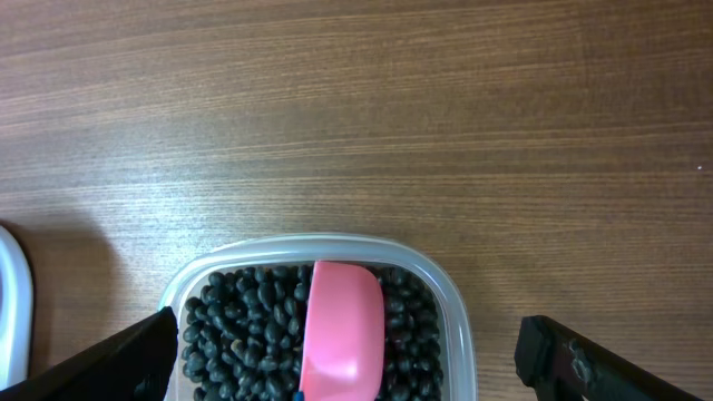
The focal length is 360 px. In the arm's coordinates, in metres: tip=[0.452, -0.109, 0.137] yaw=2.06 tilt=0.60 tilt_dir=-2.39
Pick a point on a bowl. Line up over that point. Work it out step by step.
Bowl: pixel (295, 248)
Going straight down, the gripper lands at: (381, 299)
Error right in the picture ≈ -0.042 m
Error up in the picture ≈ 0.023 m
Picture right, in the arm's axes = (cos(yaw), sin(yaw)) = (cos(2.06), sin(2.06)) = (-0.470, 0.883)
Picture up, in the arm's axes = (-sin(yaw), cos(yaw)) = (-0.883, -0.470)
Move = error right * picture right + error up * picture up = -0.042 * (-0.470, 0.883) + 0.023 * (-0.883, -0.470) = (-0.001, -0.048) m
Goal = tip + move = (0.452, -0.109) + (-0.001, -0.048) = (0.451, -0.157) m
Distance to move = sqrt((-0.001)^2 + (-0.048)^2) = 0.048 m
Lined up to begin with (within 0.02 m)? 0.048 >= 0.02, so no
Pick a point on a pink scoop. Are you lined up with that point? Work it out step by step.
Pink scoop: pixel (342, 354)
Going straight down, the gripper lands at: (381, 299)
Error right in the picture ≈ -0.015 m
Error up in the picture ≈ -0.022 m
Picture right, in the arm's axes = (cos(yaw), sin(yaw)) = (cos(2.06), sin(2.06)) = (-0.470, 0.883)
Picture up, in the arm's axes = (-sin(yaw), cos(yaw)) = (-0.883, -0.470)
Move = error right * picture right + error up * picture up = -0.015 * (-0.470, 0.883) + (-0.022) * (-0.883, -0.470) = (0.026, -0.003) m
Goal = tip + move = (0.452, -0.109) + (0.026, -0.003) = (0.478, -0.112) m
Distance to move = sqrt(0.026^2 + (-0.003)^2) = 0.026 m
Lined up (within 0.02 m)? 0.026 >= 0.02, so no
